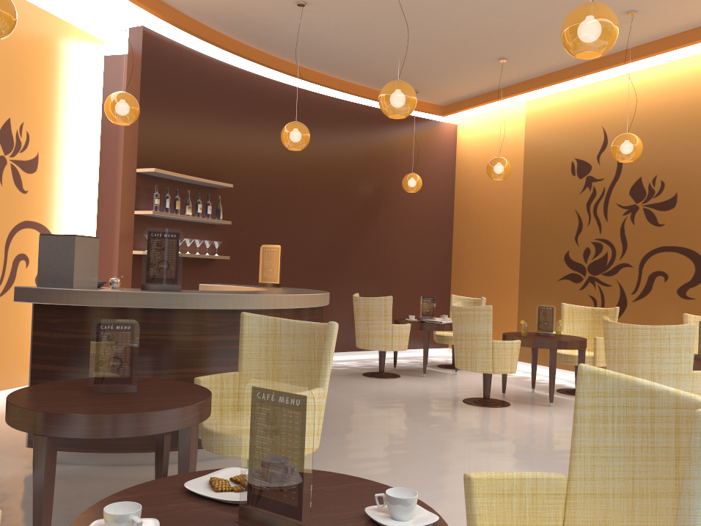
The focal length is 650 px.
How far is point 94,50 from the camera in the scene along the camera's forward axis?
23.9 ft

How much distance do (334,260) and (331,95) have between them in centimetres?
244

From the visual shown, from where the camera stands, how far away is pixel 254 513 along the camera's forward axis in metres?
1.51

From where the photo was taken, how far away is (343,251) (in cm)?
956

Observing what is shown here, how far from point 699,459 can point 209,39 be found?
7.15m

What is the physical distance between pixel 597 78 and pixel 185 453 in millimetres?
7419

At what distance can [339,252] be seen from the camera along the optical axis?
9521mm

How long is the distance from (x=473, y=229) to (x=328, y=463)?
6.65 metres

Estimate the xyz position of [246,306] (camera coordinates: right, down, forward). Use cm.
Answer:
(-70, 29, 433)

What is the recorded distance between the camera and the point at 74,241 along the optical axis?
4.10 m

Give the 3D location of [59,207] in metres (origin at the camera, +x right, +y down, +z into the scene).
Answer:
(-3.08, -0.59, 6.87)

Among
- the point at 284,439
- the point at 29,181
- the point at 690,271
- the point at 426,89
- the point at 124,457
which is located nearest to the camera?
the point at 284,439

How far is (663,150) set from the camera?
7.59 metres

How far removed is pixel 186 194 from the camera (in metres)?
7.56

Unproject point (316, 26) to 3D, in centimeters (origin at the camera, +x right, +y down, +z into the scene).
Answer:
(-38, -264, 727)

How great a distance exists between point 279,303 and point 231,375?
938mm

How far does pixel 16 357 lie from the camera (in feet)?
21.0

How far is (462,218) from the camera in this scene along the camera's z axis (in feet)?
34.7

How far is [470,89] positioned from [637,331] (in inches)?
221

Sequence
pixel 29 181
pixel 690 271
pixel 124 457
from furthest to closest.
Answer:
pixel 690 271 > pixel 29 181 > pixel 124 457

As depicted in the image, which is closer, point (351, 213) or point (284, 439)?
point (284, 439)

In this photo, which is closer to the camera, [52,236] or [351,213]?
[52,236]

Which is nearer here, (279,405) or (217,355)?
(279,405)
